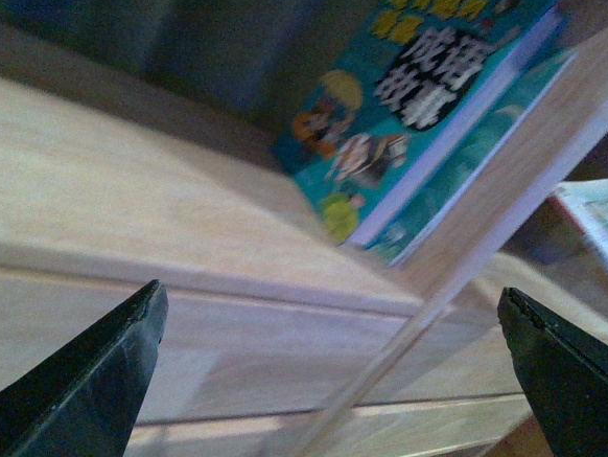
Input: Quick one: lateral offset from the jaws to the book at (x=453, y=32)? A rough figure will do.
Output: It comes to 11 centimetres right.
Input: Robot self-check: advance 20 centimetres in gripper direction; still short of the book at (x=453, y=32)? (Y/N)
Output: Y
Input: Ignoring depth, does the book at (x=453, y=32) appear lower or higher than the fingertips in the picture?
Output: In the picture, the book at (x=453, y=32) appears higher than the fingertips.
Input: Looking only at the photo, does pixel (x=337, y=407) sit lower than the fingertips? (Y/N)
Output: Y.
